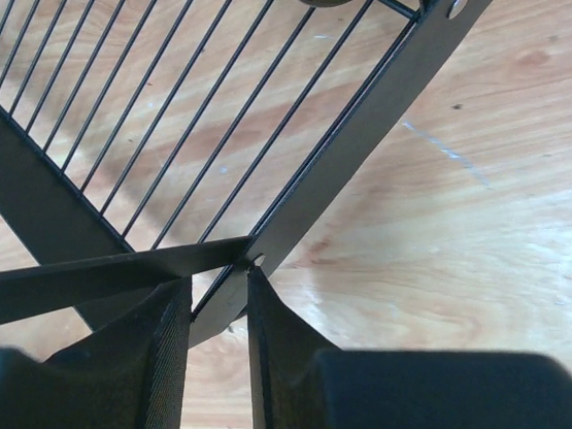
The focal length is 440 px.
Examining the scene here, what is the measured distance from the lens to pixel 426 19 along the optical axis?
0.130 metres

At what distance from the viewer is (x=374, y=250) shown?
0.191 m

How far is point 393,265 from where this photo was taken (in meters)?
0.188

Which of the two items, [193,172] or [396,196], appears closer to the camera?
[396,196]

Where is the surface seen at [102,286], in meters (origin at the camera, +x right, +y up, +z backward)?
(-0.044, -0.017, -0.103)

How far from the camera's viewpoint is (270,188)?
207 millimetres

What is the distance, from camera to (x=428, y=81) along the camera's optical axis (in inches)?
6.89

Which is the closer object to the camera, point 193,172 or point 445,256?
point 445,256

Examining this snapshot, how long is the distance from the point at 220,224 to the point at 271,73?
7.5 centimetres

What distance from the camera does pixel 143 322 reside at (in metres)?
0.092

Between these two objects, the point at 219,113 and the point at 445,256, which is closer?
the point at 445,256

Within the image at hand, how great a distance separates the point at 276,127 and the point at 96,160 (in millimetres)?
112

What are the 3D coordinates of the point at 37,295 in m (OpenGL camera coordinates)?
(-0.052, -0.017, -0.088)

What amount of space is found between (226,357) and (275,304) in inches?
4.85

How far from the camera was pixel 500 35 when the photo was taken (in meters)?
0.173

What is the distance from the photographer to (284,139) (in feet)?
0.669

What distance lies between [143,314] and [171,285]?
0.074 feet

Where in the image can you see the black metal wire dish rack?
[12, 171]
